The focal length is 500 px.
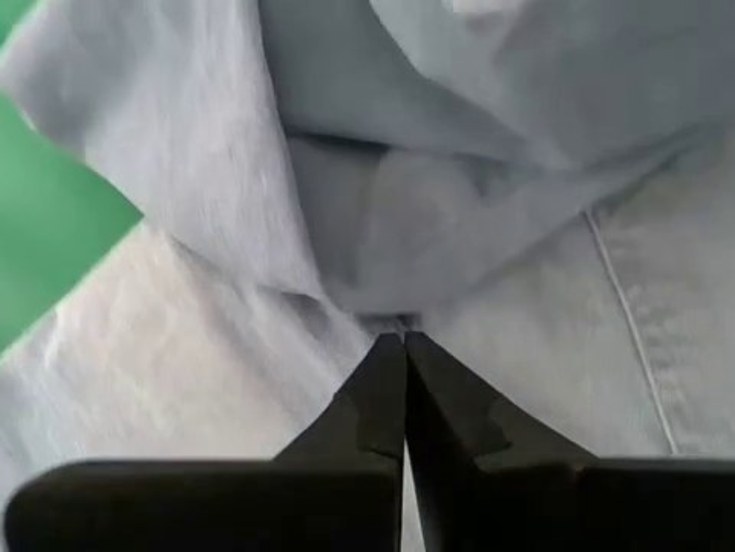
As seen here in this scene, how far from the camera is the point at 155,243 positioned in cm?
22.0

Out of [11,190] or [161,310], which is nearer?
[161,310]

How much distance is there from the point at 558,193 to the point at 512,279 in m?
0.035

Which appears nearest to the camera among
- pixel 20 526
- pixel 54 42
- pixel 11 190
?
pixel 20 526

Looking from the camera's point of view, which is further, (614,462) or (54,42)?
(54,42)

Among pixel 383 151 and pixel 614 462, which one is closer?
pixel 614 462

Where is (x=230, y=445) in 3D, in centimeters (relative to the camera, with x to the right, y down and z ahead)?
(-5.6, 6.9, 20.1)

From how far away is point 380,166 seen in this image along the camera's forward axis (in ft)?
0.623

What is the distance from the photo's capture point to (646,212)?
0.598 feet

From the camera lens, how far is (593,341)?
0.591 ft

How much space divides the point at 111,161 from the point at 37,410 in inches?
4.62

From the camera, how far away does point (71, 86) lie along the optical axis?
21.7 centimetres

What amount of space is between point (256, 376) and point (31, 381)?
112 millimetres

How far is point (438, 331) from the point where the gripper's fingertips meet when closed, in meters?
0.084

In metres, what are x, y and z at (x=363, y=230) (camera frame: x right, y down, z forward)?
(-0.002, -0.017, 0.185)

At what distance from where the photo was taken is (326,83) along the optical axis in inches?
6.77

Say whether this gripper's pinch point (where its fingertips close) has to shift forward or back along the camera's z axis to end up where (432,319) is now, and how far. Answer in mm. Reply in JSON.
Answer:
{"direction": "forward", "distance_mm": 83}

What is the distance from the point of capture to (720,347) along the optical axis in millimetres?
168

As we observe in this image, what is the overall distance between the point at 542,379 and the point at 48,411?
0.212 metres

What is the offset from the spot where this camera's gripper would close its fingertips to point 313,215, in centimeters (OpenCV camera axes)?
(-2.8, -4.1, 7.4)

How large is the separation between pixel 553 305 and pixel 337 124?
0.104 metres

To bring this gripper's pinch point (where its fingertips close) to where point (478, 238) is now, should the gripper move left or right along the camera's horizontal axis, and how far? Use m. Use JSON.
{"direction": "right", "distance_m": 0.034}

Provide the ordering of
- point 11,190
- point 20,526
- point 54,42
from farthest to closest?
point 11,190 > point 54,42 > point 20,526

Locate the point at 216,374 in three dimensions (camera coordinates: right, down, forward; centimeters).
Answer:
(-6.3, 4.1, 20.4)

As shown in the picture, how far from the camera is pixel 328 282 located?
0.578 feet

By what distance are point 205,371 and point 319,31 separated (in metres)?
0.138

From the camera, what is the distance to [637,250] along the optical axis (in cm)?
18.1
